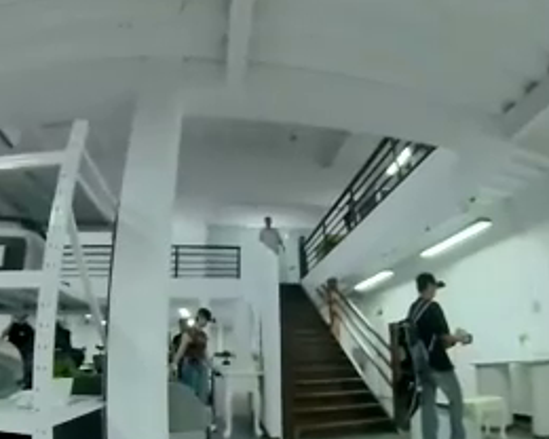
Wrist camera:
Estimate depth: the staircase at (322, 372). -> 3.92 meters
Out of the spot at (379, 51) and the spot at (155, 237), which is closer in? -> the spot at (155, 237)
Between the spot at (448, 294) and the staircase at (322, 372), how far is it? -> 2.10 meters
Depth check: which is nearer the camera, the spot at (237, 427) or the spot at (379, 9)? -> the spot at (379, 9)
